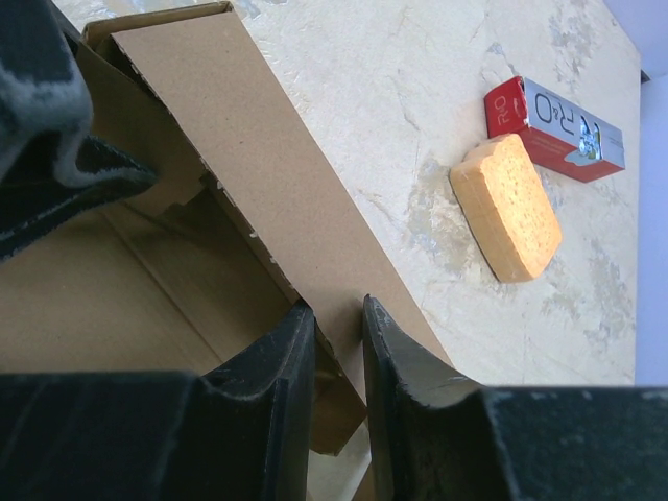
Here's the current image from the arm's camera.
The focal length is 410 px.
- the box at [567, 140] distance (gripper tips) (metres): 0.32
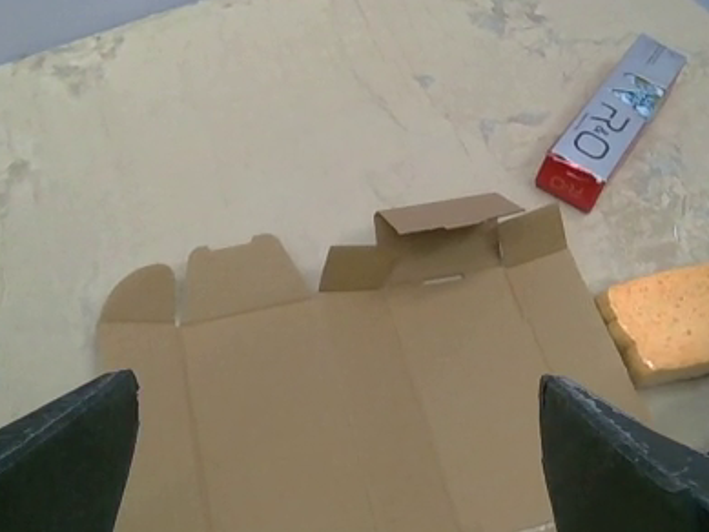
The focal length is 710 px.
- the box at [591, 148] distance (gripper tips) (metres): 0.44
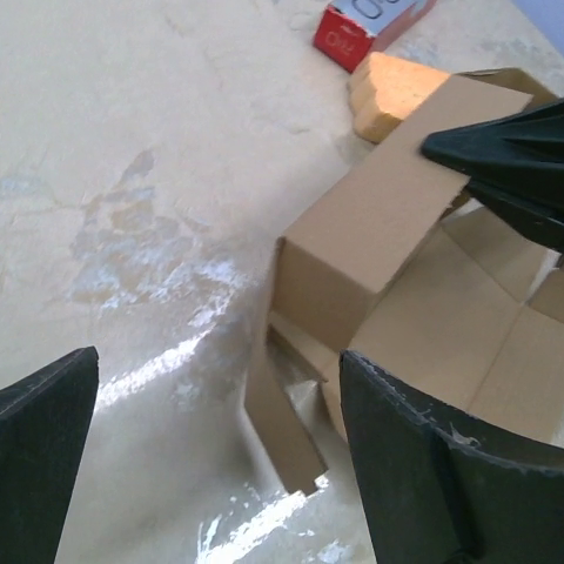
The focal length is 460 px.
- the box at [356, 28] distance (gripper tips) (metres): 0.34
